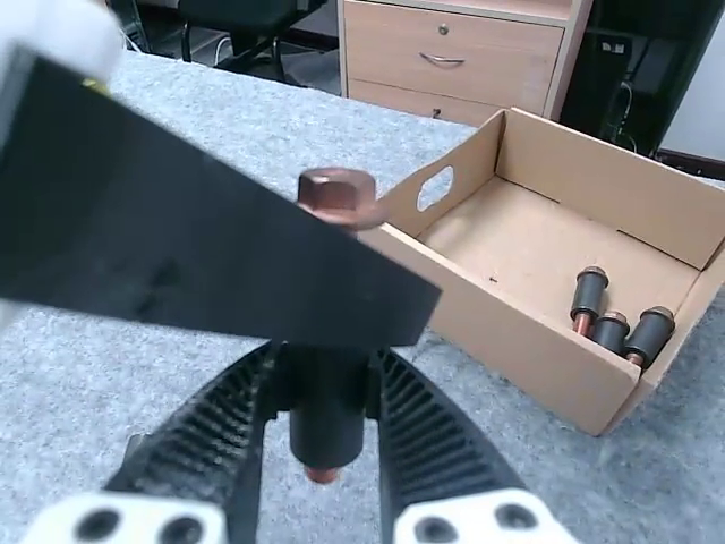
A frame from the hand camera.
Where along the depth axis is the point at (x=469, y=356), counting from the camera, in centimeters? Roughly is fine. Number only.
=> 33
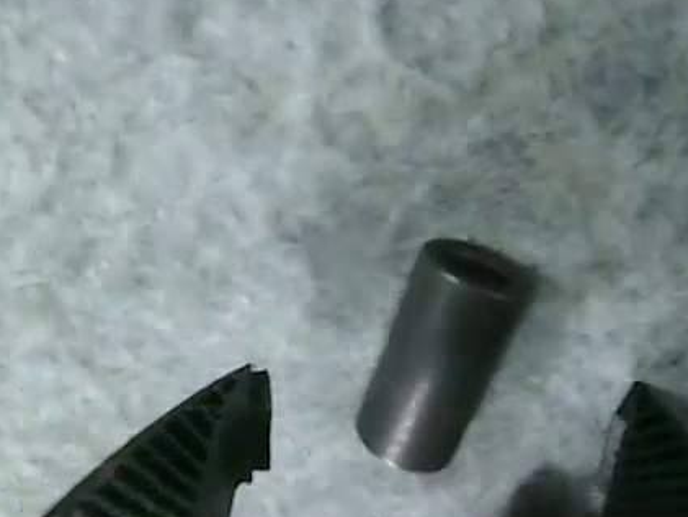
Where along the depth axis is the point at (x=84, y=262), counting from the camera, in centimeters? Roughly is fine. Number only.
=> 16
